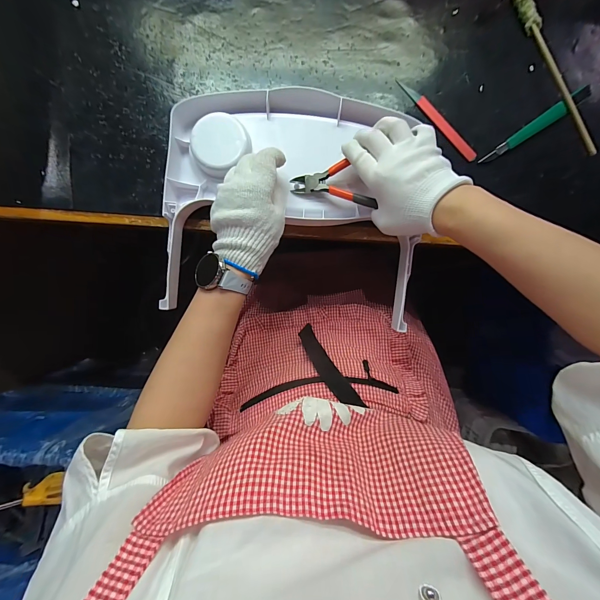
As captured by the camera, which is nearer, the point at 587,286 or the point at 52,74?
the point at 587,286

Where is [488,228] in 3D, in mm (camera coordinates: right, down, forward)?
(177, -67, 281)

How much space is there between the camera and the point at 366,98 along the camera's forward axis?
41.0cm

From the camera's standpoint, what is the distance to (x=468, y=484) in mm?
200

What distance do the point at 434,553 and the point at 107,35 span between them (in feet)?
2.126

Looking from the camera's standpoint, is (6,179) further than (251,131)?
Yes

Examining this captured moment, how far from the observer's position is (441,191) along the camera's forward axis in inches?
11.60

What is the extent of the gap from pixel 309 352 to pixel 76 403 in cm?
77.4

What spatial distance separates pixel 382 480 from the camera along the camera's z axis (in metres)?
0.230

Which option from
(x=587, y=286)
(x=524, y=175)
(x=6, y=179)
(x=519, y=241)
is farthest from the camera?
(x=6, y=179)

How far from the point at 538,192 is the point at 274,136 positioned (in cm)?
37.1

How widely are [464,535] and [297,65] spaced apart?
1.715 feet

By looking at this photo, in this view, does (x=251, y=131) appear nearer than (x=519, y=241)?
No

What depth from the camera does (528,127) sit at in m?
0.402

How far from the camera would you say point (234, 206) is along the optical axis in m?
0.319

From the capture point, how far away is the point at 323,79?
40.8cm

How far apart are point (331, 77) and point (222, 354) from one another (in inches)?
15.52

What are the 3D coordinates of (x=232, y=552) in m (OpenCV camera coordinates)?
(-0.041, 0.154, 0.182)

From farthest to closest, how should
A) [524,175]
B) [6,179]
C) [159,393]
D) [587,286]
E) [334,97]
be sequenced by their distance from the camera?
[6,179]
[524,175]
[334,97]
[159,393]
[587,286]

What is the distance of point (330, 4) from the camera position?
1.326 ft

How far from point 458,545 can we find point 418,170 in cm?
30.8

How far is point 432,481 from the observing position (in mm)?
210

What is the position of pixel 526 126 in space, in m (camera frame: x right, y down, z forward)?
(0.305, -0.233, 0.403)
